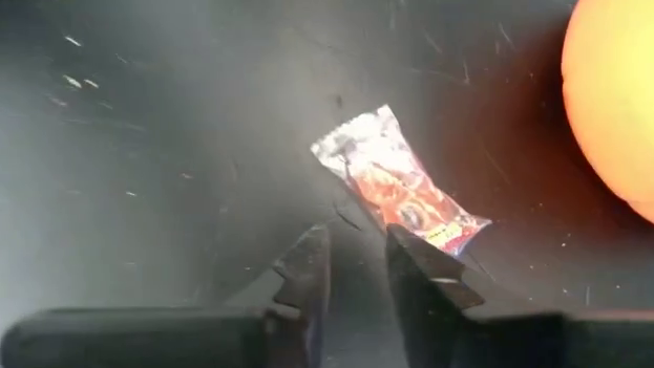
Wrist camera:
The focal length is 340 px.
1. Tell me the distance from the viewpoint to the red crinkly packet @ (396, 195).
15.3 cm
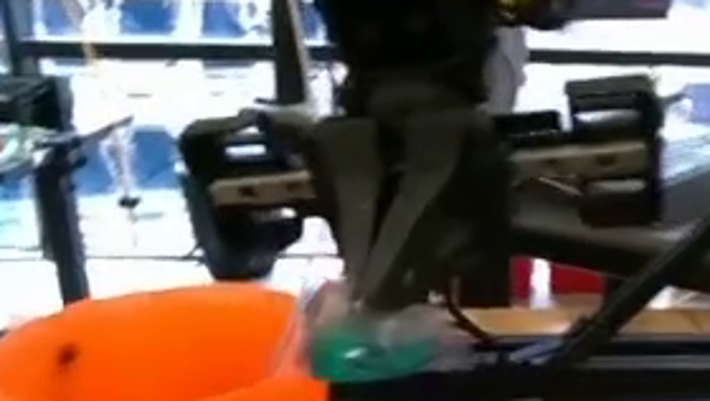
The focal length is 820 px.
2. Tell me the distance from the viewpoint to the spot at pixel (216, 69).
354.0 cm
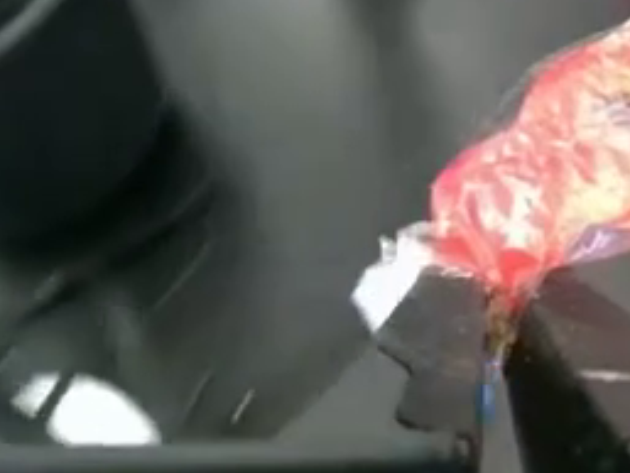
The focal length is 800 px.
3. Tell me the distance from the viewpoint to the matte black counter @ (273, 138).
44.4 cm
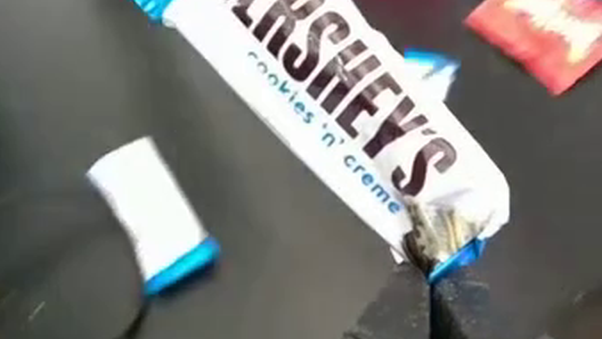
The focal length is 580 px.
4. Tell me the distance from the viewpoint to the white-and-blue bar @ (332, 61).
9.8 cm
